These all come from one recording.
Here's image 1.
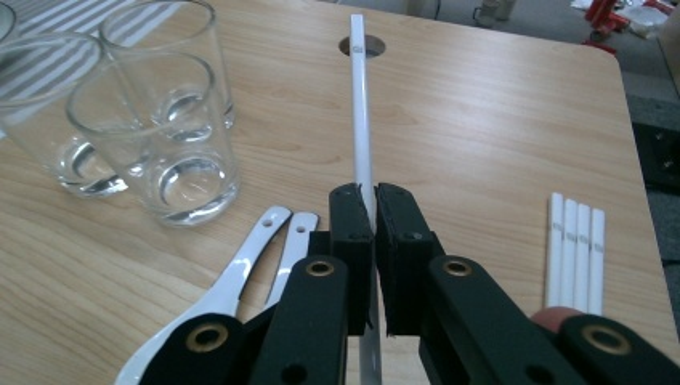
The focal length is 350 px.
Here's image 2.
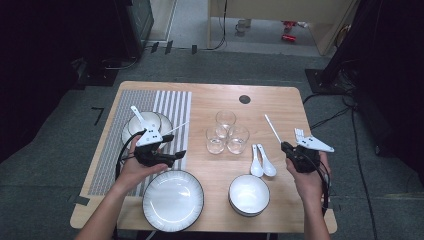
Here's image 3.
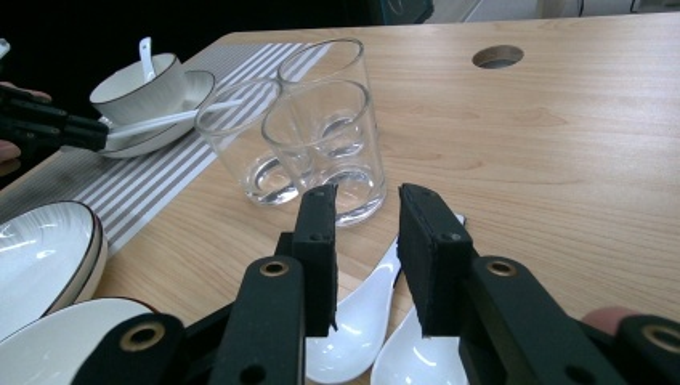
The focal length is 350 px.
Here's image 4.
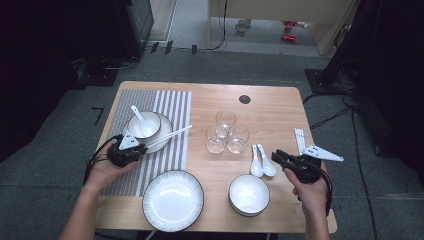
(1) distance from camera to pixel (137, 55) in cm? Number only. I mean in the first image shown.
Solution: 20
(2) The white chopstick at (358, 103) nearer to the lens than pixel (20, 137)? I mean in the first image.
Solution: Yes.
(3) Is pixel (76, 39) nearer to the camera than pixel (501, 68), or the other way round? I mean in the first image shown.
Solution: pixel (76, 39)
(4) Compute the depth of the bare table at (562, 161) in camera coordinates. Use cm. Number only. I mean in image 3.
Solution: 25
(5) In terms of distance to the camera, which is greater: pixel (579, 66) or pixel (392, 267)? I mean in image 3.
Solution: pixel (579, 66)
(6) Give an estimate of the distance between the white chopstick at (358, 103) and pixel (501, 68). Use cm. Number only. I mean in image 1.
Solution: 28
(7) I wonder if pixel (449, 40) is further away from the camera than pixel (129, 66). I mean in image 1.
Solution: Yes.
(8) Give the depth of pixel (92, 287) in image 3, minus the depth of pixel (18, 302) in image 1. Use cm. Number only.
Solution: 6
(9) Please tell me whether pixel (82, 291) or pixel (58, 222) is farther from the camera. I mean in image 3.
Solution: pixel (58, 222)
